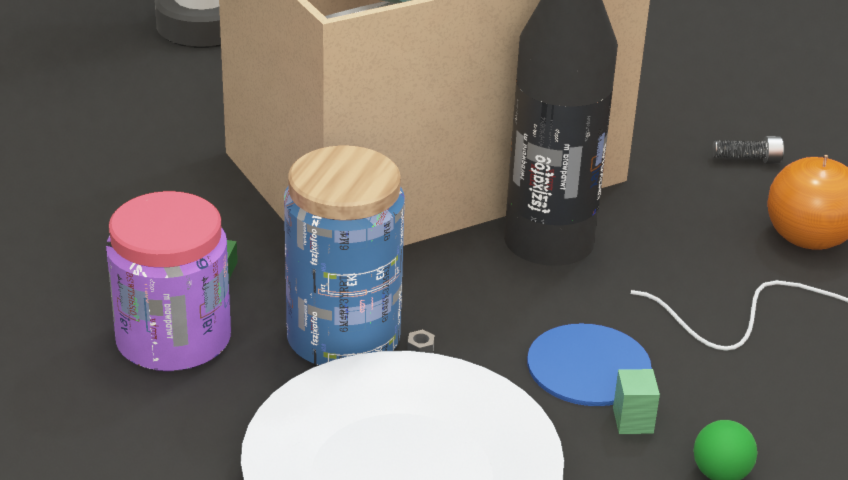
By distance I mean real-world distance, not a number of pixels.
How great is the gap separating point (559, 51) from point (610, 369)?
24.1cm

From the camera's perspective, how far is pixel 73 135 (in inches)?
55.65

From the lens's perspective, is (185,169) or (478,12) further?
(185,169)

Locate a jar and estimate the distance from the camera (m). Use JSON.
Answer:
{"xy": [343, 253], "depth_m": 1.085}

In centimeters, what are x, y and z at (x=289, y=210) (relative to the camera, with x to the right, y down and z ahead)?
(-9.5, -2.1, 109.2)

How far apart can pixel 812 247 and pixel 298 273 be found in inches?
17.57

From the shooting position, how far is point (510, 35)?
1.226 metres

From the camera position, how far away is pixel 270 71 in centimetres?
124.9

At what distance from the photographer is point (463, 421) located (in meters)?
1.100

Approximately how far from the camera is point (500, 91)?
1251mm

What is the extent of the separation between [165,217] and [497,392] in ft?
0.883

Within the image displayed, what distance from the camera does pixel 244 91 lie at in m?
1.314

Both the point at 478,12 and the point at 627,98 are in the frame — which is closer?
the point at 478,12

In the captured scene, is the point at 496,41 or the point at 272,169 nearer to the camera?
the point at 496,41

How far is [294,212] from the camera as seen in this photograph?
108.8 centimetres

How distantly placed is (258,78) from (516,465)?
16.22 inches

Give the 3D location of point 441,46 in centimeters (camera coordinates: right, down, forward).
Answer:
(1.4, -14.9, 119.7)

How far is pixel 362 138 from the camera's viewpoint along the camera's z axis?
120.5 centimetres
